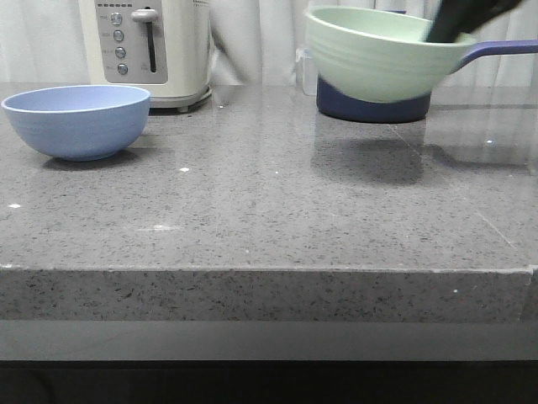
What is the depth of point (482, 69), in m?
0.847
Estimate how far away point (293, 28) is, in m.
0.836
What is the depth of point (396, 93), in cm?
31.6
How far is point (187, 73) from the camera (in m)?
0.573
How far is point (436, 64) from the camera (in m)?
0.295
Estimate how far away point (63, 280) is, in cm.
24.6
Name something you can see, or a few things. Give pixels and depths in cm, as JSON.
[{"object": "white curtain", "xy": [42, 41], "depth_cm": 79.9}, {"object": "cream white toaster", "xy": [160, 49], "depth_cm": 54.4}]
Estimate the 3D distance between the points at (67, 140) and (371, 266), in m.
0.284
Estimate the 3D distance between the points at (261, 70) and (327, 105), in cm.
31.2
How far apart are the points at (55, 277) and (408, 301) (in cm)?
21.3
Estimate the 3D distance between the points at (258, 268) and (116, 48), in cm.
42.9
